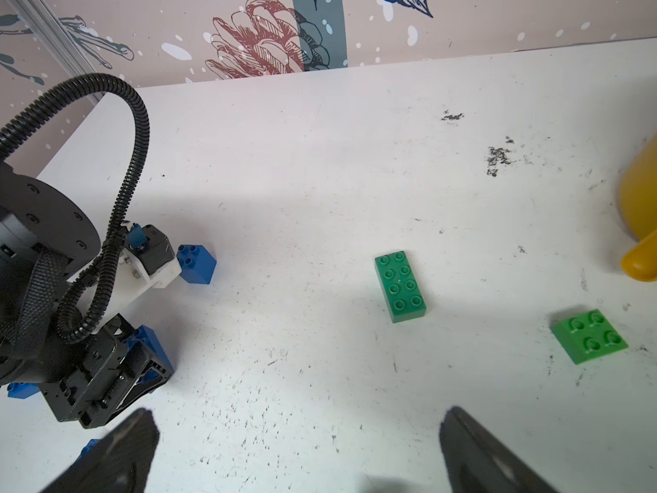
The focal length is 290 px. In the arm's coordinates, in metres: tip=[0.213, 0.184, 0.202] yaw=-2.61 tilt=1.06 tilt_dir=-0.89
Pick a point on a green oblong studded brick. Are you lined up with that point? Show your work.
Green oblong studded brick: pixel (402, 296)
Going straight down, the gripper lands at: (356, 446)
Error right in the image ≈ 0.058 m
Error up in the image ≈ 0.117 m
Image right, in the arm's axes = (cos(yaw), sin(yaw)) = (cos(-2.61), sin(-2.61)) = (-0.862, -0.507)
Image up, in the arm's axes = (-sin(yaw), cos(yaw)) = (0.507, -0.862)
Move = error right * image right + error up * image up = 0.058 * (-0.862, -0.507) + 0.117 * (0.507, -0.862) = (0.009, -0.130) m
Target = tip + move = (0.213, 0.184) + (0.009, -0.130) = (0.222, 0.054) m
Length of the move = sqrt(0.009^2 + (-0.130)^2) = 0.130 m
Lined up (within 0.02 m)? 0.130 >= 0.02, so no
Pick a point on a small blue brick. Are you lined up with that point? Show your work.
Small blue brick: pixel (198, 264)
Going straight down, the gripper lands at: (356, 446)
Error right in the image ≈ -0.165 m
Error up in the image ≈ 0.170 m
Image right, in the arm's axes = (cos(yaw), sin(yaw)) = (cos(-2.61), sin(-2.61)) = (-0.862, -0.507)
Image up, in the arm's axes = (-sin(yaw), cos(yaw)) = (0.507, -0.862)
Move = error right * image right + error up * image up = -0.165 * (-0.862, -0.507) + 0.170 * (0.507, -0.862) = (0.228, -0.063) m
Target = tip + move = (0.213, 0.184) + (0.228, -0.063) = (0.441, 0.121) m
Length of the move = sqrt(0.228^2 + (-0.063)^2) = 0.237 m
Lined up (within 0.02 m)? 0.237 >= 0.02, so no
